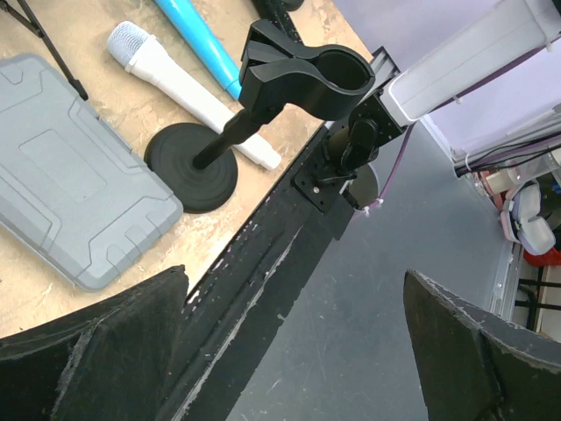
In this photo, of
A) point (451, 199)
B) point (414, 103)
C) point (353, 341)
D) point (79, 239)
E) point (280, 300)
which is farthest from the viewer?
point (451, 199)

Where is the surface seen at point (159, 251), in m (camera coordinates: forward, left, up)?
(0.416, 0.129, -0.044)

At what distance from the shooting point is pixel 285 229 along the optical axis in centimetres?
50.5

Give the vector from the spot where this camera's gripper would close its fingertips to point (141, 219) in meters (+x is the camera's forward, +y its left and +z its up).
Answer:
(0.216, 0.135, 0.017)

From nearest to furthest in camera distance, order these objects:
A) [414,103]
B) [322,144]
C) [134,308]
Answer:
[134,308]
[414,103]
[322,144]

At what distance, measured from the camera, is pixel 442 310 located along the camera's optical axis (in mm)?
100

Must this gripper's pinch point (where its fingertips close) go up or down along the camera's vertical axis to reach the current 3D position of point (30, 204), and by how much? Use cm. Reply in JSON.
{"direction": "up", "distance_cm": 3.0}

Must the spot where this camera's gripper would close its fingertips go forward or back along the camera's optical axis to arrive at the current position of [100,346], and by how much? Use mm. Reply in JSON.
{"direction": "back", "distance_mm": 59}

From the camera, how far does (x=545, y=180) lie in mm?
1165

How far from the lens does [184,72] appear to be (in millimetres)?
446

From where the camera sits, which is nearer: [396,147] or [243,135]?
[243,135]

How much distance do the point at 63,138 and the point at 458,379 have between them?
14.25 inches

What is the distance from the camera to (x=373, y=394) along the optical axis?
0.513 m

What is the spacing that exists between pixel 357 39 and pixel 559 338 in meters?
2.320

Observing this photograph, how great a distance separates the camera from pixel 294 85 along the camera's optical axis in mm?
270

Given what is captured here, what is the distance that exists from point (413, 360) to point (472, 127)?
0.487 metres

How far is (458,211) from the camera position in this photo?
747 millimetres

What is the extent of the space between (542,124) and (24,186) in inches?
30.76

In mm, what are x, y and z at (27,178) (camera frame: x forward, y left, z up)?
(323, 204, 26)

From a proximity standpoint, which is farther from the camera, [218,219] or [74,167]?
[218,219]

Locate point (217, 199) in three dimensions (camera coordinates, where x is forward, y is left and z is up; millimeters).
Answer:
(451, 72, 13)

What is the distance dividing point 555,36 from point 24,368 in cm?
42.0

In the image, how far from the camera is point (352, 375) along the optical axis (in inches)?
19.78

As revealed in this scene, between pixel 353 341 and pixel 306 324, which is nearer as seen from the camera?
pixel 306 324

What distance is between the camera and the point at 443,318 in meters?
0.098

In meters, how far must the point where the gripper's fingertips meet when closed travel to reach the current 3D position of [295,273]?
0.352

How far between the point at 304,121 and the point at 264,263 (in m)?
0.237
